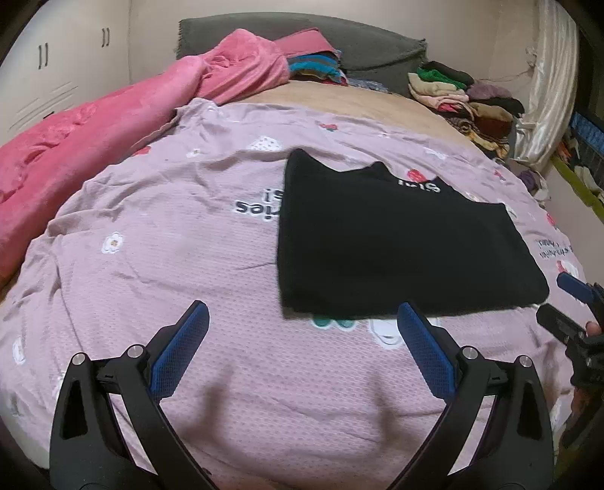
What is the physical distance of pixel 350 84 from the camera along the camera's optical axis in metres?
1.426

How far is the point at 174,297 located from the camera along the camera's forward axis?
0.182 meters

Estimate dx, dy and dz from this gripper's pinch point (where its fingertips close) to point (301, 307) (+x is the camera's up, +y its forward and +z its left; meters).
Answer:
(-0.019, 0.051, 0.000)

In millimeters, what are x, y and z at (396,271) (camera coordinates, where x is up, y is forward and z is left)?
(-31, 212, -92)

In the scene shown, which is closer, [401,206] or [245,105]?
[401,206]

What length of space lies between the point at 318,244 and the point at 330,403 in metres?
0.142

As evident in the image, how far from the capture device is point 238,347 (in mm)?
155

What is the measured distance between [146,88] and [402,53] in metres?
1.966

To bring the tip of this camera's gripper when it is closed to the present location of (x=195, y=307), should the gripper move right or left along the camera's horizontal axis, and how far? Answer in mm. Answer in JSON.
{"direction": "left", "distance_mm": 52}

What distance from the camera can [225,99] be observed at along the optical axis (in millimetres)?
700

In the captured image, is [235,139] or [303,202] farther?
[235,139]

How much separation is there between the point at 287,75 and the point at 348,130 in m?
0.922

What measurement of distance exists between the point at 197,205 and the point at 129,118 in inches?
13.33

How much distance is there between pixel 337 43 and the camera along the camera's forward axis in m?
1.365

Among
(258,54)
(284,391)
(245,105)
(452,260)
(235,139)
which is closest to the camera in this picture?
(284,391)

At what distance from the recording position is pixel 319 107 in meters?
0.756

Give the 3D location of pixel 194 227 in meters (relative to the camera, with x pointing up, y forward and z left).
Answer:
(0.014, 0.243, 0.120)

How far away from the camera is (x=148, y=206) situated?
0.848ft

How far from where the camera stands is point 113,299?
166mm

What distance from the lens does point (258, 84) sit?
0.869 meters

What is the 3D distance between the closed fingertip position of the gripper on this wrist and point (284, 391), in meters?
0.070

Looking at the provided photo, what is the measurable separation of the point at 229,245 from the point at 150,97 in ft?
1.625

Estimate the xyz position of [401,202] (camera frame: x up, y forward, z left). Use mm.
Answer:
(52, 298, -138)

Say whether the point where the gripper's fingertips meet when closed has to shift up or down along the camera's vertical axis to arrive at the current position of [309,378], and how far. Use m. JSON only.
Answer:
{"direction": "down", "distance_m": 0.064}

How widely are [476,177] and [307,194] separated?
517 millimetres

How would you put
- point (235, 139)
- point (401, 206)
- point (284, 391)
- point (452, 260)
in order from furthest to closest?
point (235, 139)
point (401, 206)
point (452, 260)
point (284, 391)
